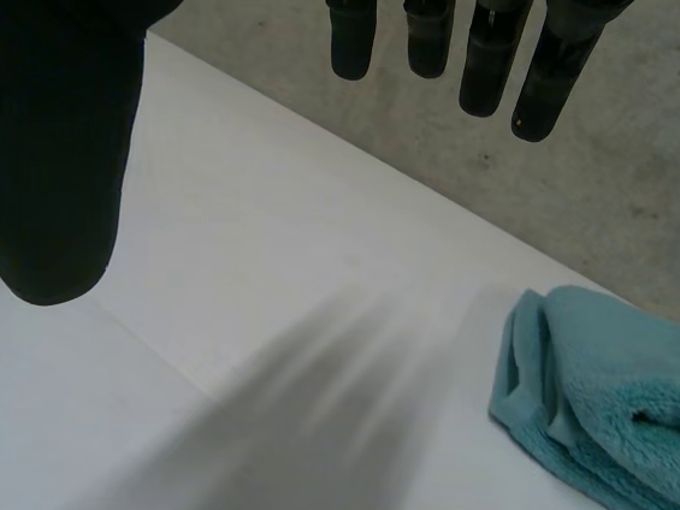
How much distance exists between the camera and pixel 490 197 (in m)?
0.676

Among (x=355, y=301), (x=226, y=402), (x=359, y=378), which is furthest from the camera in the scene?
(x=355, y=301)

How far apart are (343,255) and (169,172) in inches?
6.41

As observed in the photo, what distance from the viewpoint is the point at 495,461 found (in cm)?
26.1

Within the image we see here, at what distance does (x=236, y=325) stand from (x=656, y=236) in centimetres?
56.6

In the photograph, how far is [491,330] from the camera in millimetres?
391

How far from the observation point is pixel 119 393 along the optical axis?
20.5cm

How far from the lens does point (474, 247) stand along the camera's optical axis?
559 millimetres

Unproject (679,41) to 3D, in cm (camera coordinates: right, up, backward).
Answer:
(38.7, 24.4, -53.6)

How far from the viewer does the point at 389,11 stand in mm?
668

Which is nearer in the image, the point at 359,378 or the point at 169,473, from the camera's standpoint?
the point at 169,473

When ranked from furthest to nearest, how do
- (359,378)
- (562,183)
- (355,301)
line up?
(562,183), (355,301), (359,378)

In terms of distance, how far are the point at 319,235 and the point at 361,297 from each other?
0.274 feet

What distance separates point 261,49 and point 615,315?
657 millimetres

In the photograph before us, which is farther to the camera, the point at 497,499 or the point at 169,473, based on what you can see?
the point at 497,499

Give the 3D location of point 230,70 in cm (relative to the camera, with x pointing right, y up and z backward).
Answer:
(-18.9, 31.9, -80.9)

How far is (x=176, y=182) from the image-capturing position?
38.7cm

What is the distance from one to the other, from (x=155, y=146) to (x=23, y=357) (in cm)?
27.3

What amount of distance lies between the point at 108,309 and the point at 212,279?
6.9 centimetres

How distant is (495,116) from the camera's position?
644 millimetres

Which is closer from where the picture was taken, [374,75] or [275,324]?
[275,324]

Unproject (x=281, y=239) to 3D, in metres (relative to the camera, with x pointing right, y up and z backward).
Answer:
(-0.047, 0.012, -0.377)

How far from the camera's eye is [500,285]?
1.585 ft
